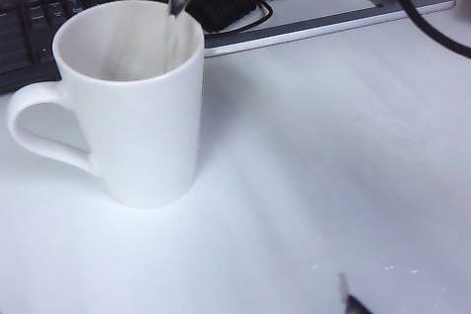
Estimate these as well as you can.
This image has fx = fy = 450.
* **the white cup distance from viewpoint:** 0.236 m.
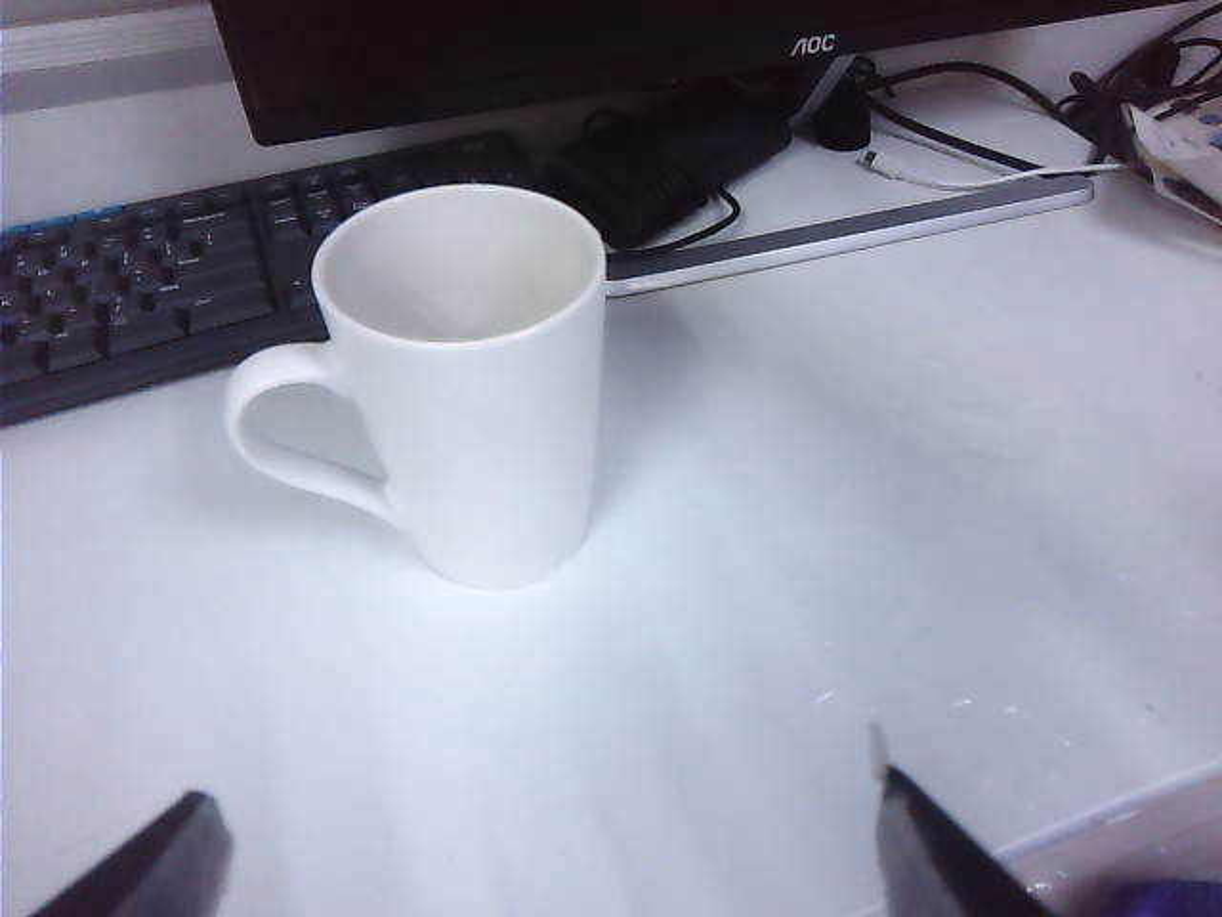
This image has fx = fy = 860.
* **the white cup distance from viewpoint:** 0.305 m.
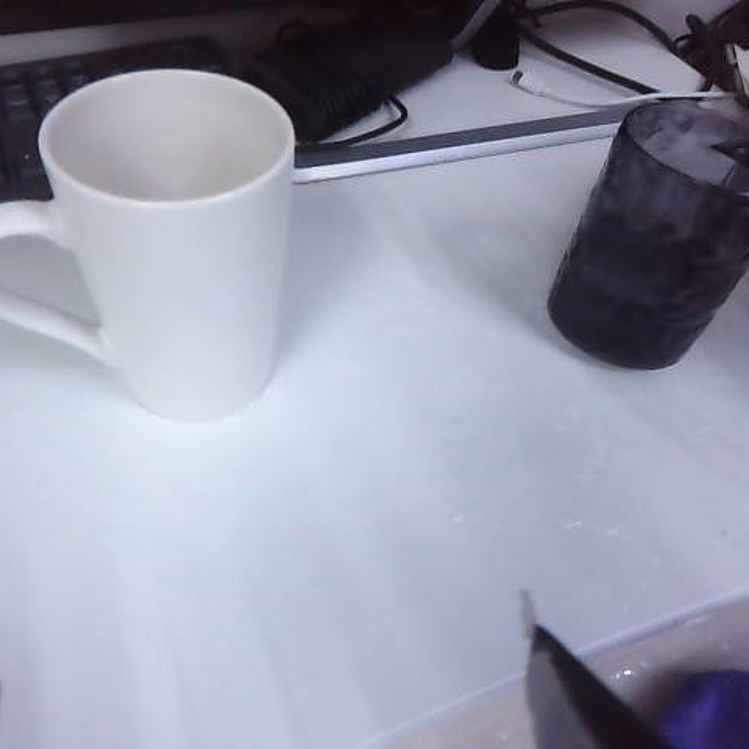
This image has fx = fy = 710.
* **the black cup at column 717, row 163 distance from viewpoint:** 0.306 m.
